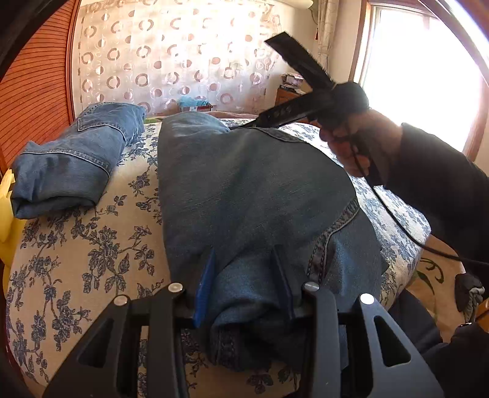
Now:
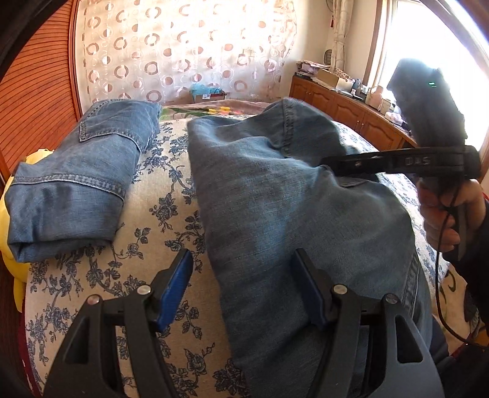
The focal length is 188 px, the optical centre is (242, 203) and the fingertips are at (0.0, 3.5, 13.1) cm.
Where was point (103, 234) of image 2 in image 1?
[89, 195]
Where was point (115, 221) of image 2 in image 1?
[100, 189]
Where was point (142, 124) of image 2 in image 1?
[129, 120]
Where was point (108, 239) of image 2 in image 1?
[93, 200]
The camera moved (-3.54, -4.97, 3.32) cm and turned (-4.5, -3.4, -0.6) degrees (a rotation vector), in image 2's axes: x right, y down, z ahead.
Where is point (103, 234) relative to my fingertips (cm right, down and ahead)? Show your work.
Same point in image 1: (89, 195)
Lens distortion: too large to triangulate
Depth ≈ 13.0 cm
Right of the camera ≈ -12.3 cm
Down from the camera ≈ 2.7 cm
From the fingertips = (right, down, depth) − fingertips = (-12.3, 2.7, 13.0) − (0.0, 3.5, 13.1) = (-12.3, -0.8, -0.1) cm
Between the fingers? no
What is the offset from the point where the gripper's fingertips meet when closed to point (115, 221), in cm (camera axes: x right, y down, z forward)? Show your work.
Same point in image 1: (100, 189)
Lens distortion: too large to triangulate
Depth ≈ 14.8 cm
Right of the camera ≈ -12.1 cm
Down from the camera ≈ 1.7 cm
From the fingertips = (right, down, depth) − fingertips = (-12.1, 1.7, 14.8) − (0.0, 3.5, 13.1) = (-12.1, -1.8, 1.7) cm
Between the fingers? no
